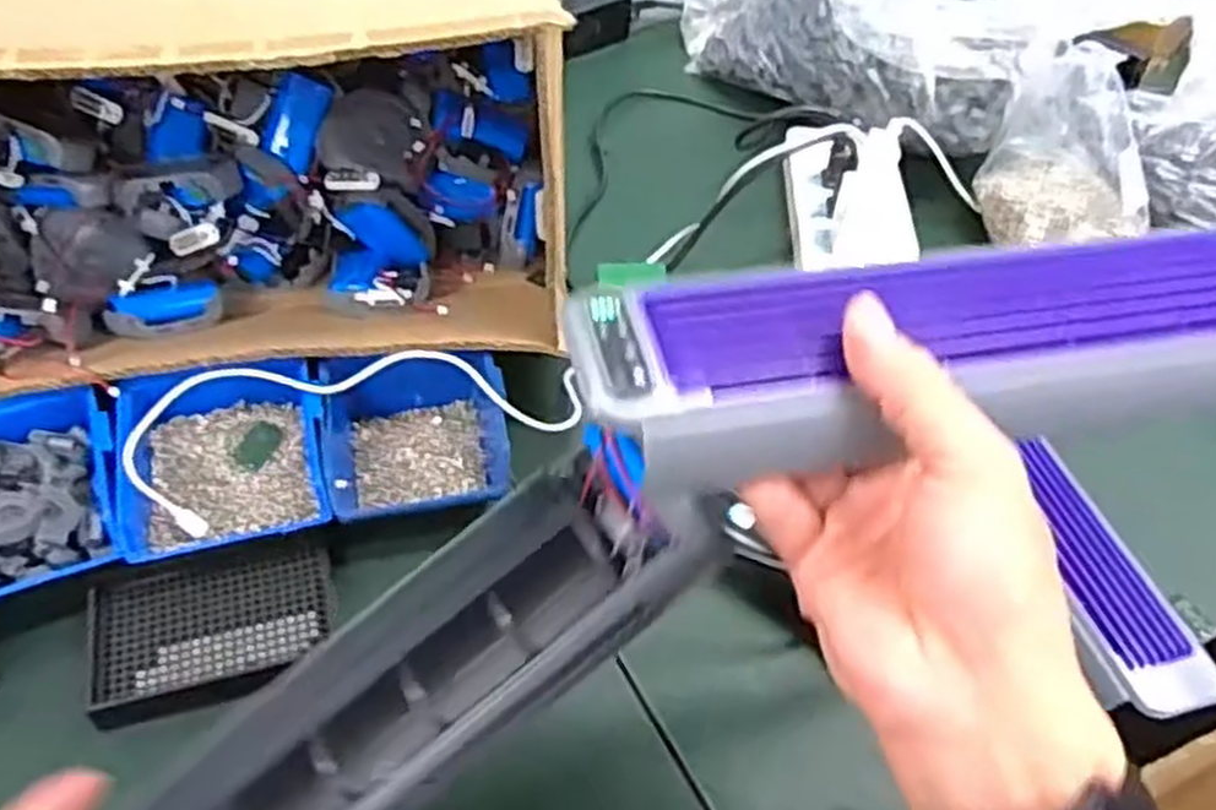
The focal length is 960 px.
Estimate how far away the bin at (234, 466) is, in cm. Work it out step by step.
Opposite edges: (114, 488), (326, 487)
True size ≈ 13.3 cm
Size in the image = √((326 − 114)² + (488 − 487)²) = 212 px
Depth = focal length × true size / size in the image = 960 × 13.3 / 212 = 60.2 cm
